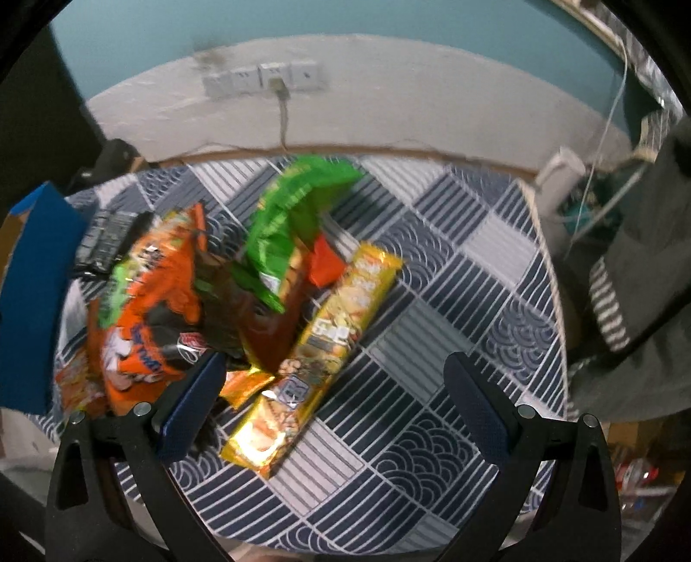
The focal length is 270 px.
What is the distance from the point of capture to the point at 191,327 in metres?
0.118

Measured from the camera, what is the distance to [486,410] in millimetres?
69

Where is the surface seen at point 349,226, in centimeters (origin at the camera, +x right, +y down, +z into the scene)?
(1.5, -5.5, 27.3)

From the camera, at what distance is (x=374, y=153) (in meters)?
0.813

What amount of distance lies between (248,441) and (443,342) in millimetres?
188

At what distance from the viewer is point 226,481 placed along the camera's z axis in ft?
0.535

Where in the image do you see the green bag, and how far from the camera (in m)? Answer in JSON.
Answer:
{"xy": [294, 216], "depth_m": 0.195}

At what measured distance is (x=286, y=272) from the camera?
7.95 inches

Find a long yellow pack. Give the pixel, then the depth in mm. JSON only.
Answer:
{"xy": [320, 355], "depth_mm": 195}

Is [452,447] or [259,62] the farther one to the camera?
[259,62]

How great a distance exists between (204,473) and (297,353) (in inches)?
5.61

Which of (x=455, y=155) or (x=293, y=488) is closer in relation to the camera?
(x=293, y=488)

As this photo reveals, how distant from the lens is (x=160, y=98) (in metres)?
0.549

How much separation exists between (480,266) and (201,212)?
0.901ft

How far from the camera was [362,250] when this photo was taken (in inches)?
9.43

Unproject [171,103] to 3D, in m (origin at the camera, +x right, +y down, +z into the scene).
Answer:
(-0.508, -0.548, 0.577)

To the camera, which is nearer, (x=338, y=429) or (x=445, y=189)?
(x=338, y=429)

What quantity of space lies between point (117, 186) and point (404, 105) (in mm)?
725

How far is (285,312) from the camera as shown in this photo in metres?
0.210
